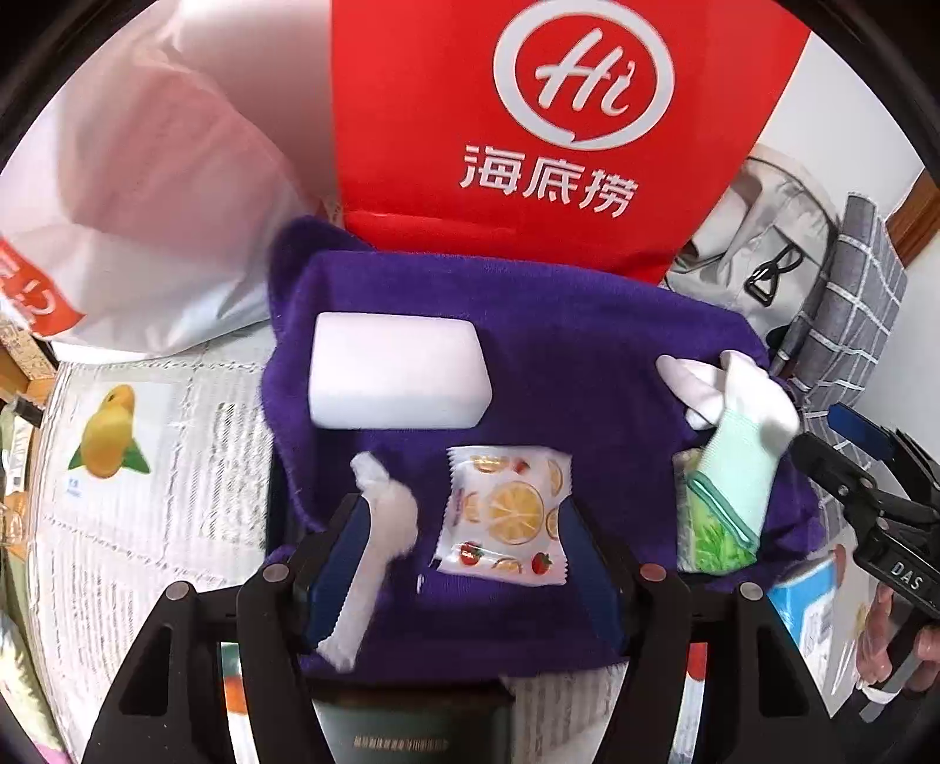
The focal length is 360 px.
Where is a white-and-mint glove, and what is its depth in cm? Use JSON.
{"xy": [740, 435], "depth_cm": 16.9}
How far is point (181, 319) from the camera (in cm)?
14.7
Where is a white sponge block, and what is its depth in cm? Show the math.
Location: (399, 376)
Opposite edges: (309, 370), (487, 374)
Size in pixels = √((487 − 309)² + (374 − 370)²) = 178 px
Real size ≈ 8.1 cm
Distance = focal length × real size / size in pixels = 360 × 8.1 / 178 = 16.4 cm
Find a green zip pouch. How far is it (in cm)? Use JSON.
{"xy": [711, 529], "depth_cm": 16.5}
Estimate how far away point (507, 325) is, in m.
0.216
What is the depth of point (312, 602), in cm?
6.7
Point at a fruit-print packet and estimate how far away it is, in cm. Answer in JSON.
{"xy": [504, 511], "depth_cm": 17.1}
